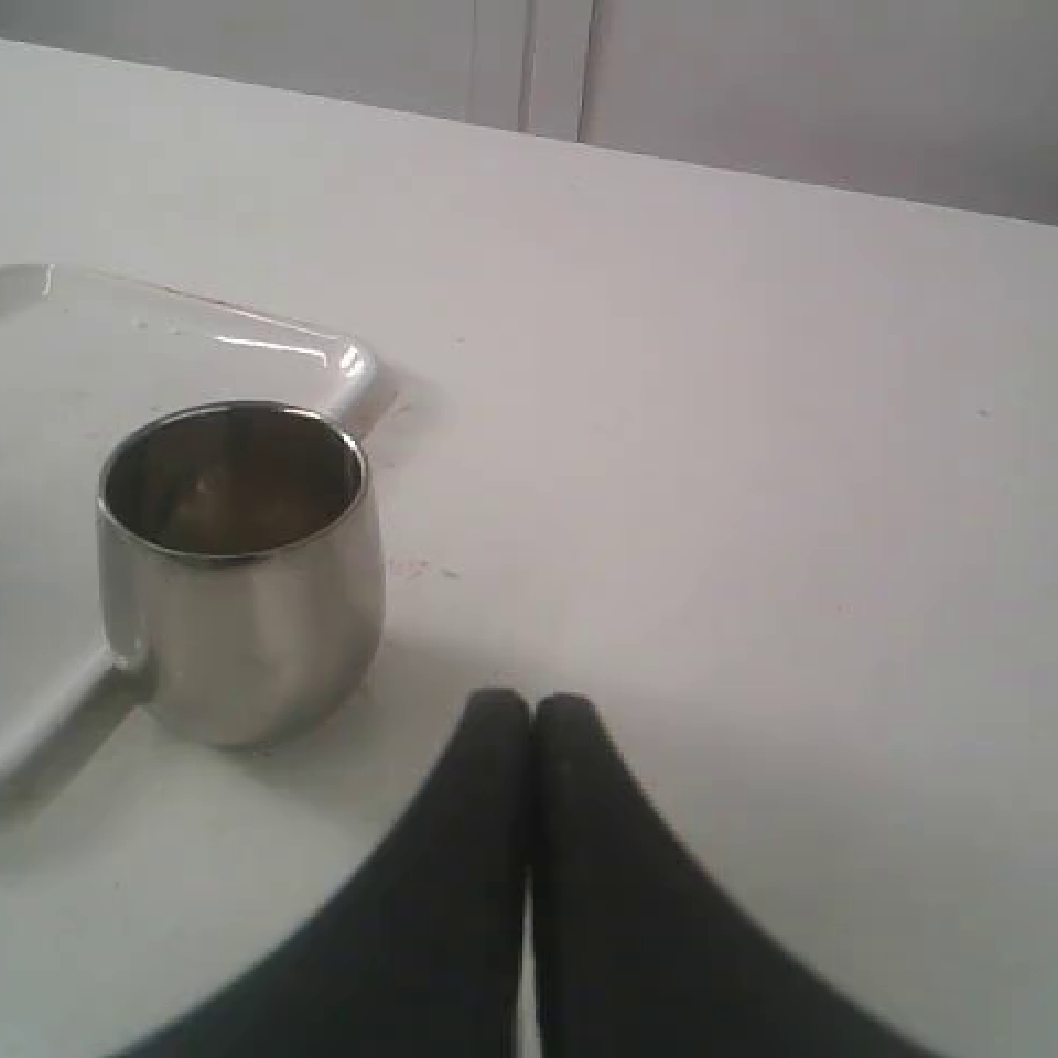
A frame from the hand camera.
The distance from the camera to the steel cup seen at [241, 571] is 27.5 centimetres.
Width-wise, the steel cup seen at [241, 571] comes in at 7.4 centimetres.
